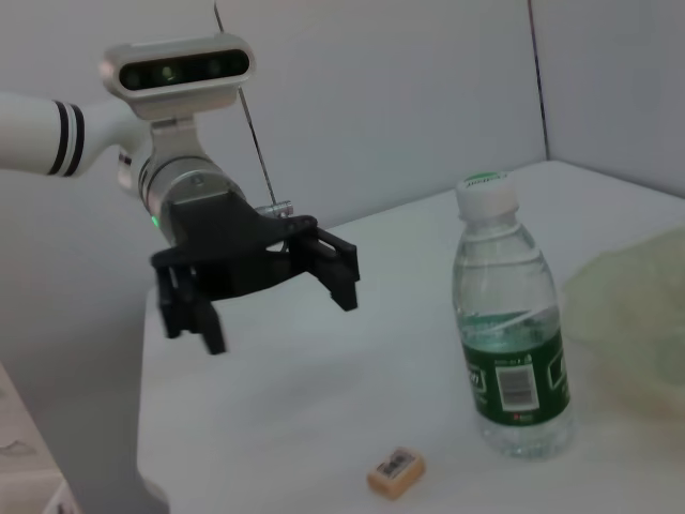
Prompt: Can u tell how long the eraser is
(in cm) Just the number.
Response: 3.5

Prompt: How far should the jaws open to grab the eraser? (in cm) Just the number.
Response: 2.2

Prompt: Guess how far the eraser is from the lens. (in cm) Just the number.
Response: 40.5

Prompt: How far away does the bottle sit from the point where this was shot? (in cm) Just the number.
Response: 37.7

